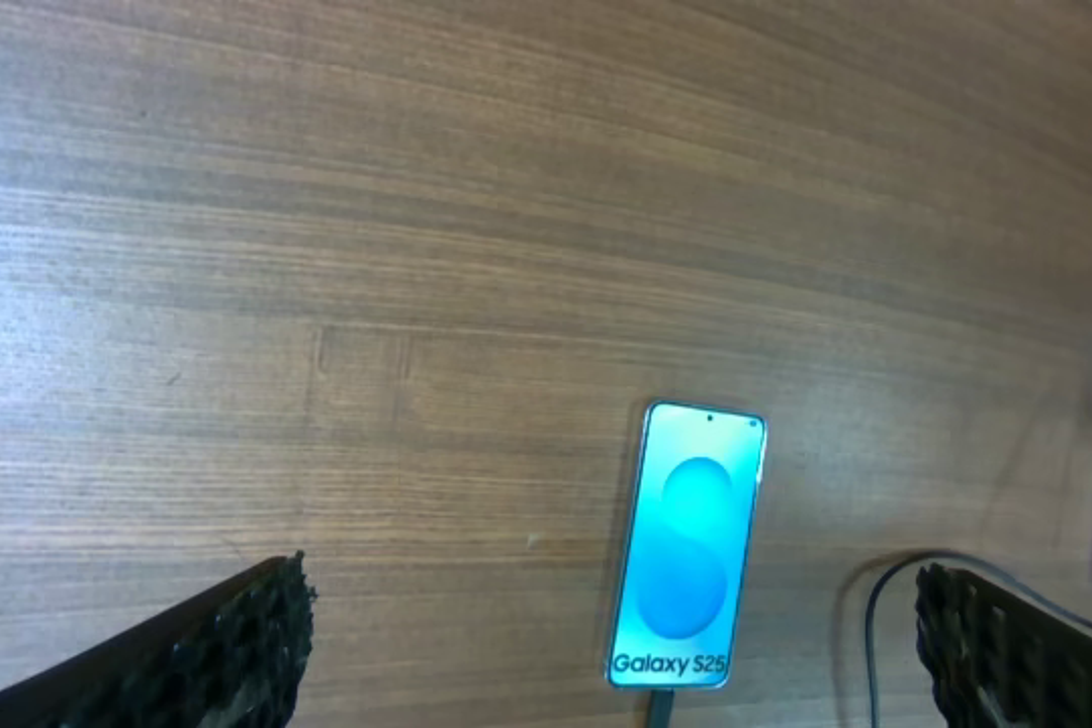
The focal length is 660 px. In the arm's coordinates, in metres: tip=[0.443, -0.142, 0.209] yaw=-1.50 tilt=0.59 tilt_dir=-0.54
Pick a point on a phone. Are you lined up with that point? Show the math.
Phone: pixel (700, 443)
Going straight down, the gripper lands at: (452, 443)
Offset right in the image ≈ 0.124 m
Offset up in the image ≈ -0.003 m
Image right, in the arm's axes = (cos(yaw), sin(yaw)) = (cos(-1.50), sin(-1.50)) = (0.071, -0.997)
Image up, in the arm's axes = (-sin(yaw), cos(yaw)) = (0.997, 0.071)
Move = offset right * image right + offset up * image up = 0.124 * (0.071, -0.997) + (-0.003) * (0.997, 0.071) = (0.006, -0.124) m
Goal = tip + move = (0.443, -0.142) + (0.006, -0.124) = (0.449, -0.266) m
Length of the move = sqrt(0.006^2 + (-0.124)^2) = 0.124 m
Lined up (within 0.02 m)? 0.124 >= 0.02, so no
